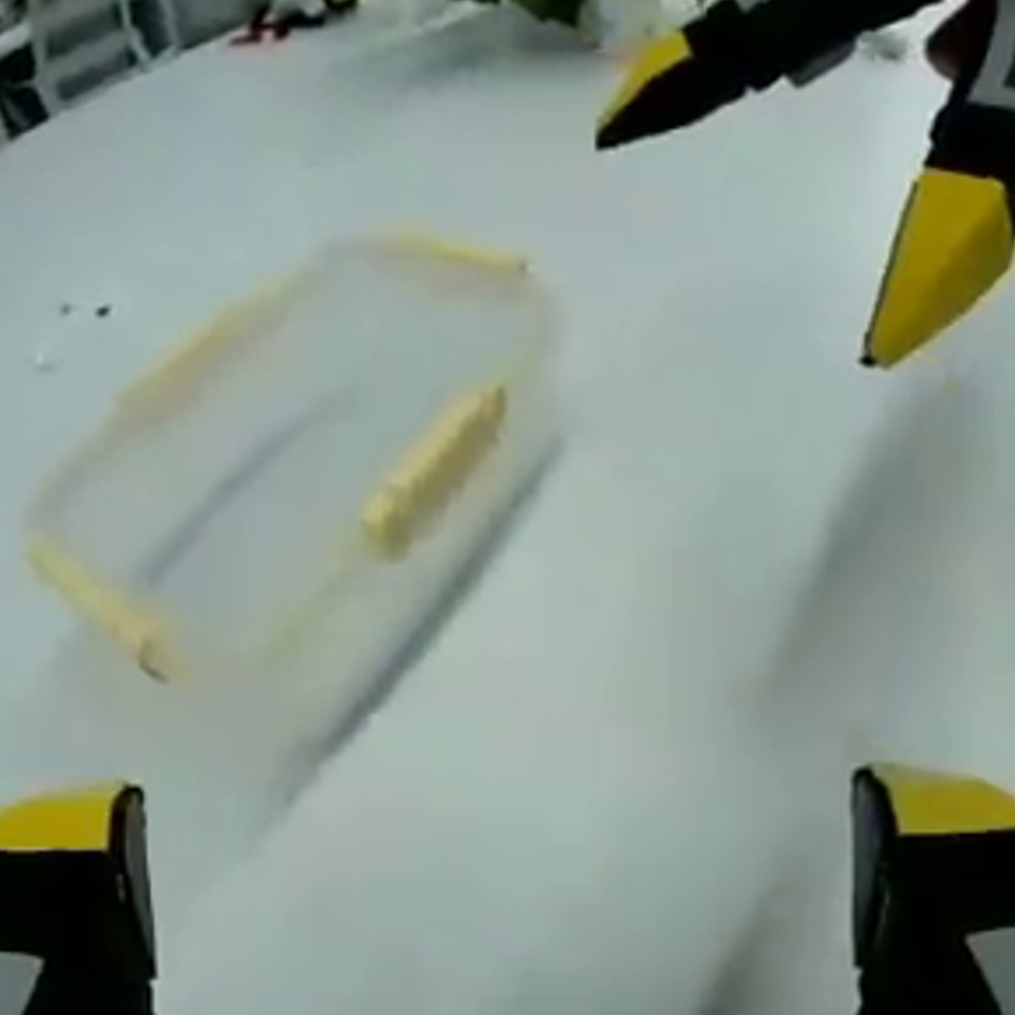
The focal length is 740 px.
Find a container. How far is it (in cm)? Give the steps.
Position in the image: (278, 509)
Opposite edges: (188, 340), (460, 577)
Size in the image = √((460 − 188)² + (577 − 340)²) = 361 px
Actual size ≈ 12.8 cm
Depth = focal length × actual size ÷ size in the image = 740 × 12.8 ÷ 361 = 26.2 cm
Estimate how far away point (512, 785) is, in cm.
19.8
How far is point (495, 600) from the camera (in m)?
0.245
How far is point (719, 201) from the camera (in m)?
0.435
